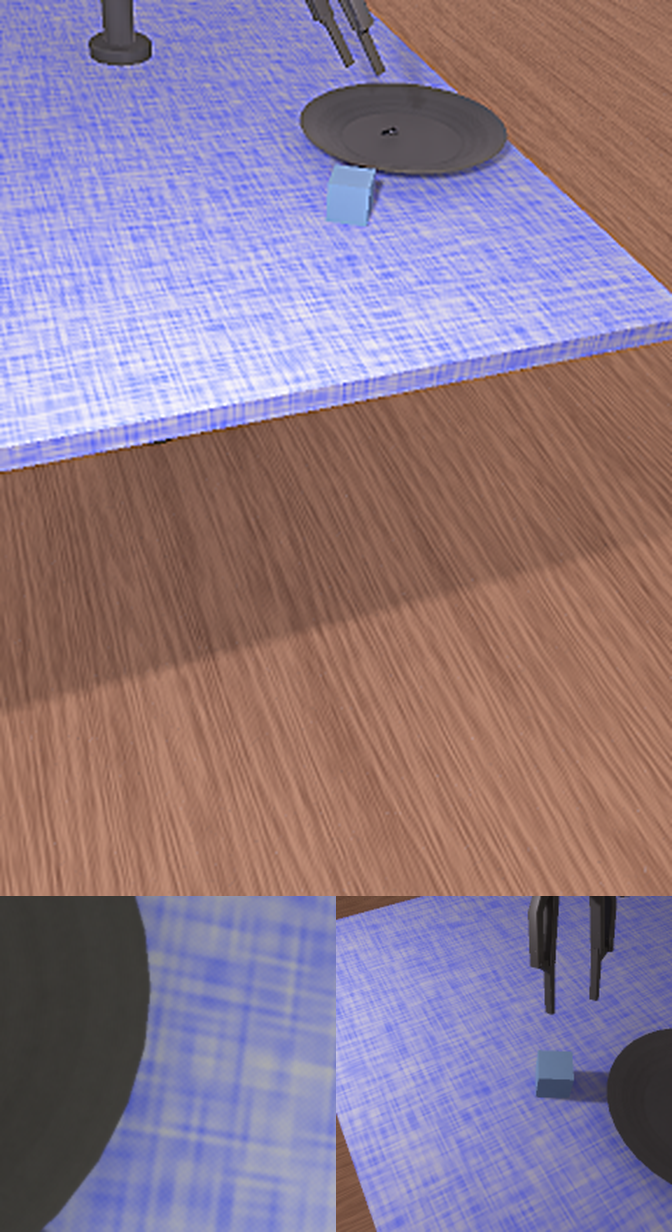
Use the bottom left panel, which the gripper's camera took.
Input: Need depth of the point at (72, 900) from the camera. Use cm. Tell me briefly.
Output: 32.8 centimeters or so.
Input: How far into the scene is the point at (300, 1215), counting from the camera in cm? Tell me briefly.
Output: About 31.1 centimeters.
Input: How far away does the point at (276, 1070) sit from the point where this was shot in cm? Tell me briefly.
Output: Close to 33.1 centimeters.
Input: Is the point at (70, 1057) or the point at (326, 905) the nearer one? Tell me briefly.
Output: Looks like the point at (70, 1057).
